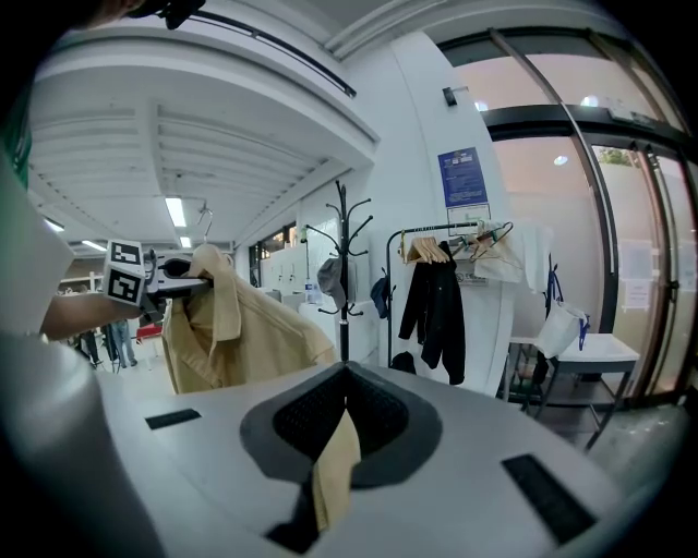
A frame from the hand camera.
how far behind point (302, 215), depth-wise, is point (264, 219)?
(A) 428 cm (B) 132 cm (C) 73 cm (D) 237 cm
(C) 73 cm
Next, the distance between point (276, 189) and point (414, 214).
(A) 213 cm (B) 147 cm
(A) 213 cm
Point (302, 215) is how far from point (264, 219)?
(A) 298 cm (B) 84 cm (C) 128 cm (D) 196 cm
(C) 128 cm
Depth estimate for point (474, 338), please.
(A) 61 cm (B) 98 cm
(B) 98 cm
